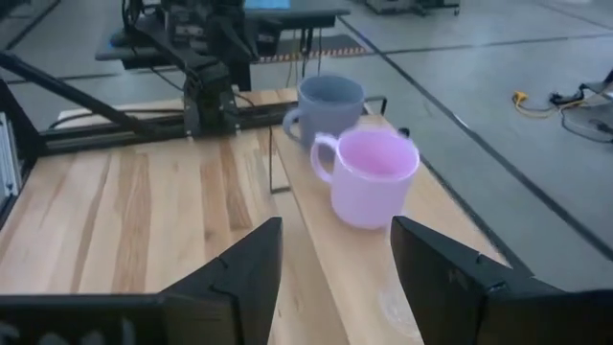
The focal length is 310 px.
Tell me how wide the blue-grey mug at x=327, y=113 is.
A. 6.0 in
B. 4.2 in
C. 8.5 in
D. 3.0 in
D
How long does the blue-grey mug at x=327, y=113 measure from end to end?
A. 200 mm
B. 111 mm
B
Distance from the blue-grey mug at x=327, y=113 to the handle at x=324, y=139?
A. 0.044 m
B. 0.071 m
A
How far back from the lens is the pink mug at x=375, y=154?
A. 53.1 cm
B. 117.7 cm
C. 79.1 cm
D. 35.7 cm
D
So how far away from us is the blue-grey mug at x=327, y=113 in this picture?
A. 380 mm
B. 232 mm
A
